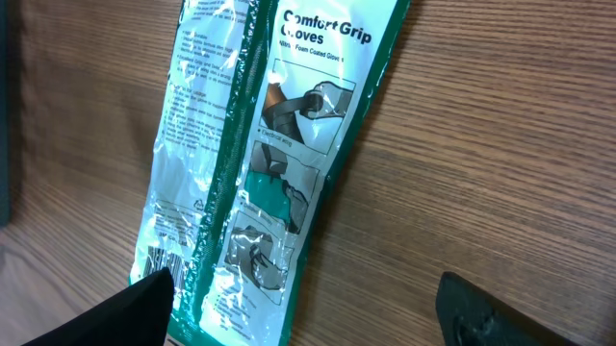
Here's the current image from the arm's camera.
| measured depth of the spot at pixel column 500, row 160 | 14 cm |
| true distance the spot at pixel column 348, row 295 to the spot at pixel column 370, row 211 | 5 cm |
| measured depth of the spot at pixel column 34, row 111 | 30 cm |
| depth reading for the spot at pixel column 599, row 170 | 13 cm |
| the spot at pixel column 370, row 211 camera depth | 17 cm |
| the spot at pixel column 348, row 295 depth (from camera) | 18 cm |
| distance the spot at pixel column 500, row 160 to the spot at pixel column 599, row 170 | 4 cm |
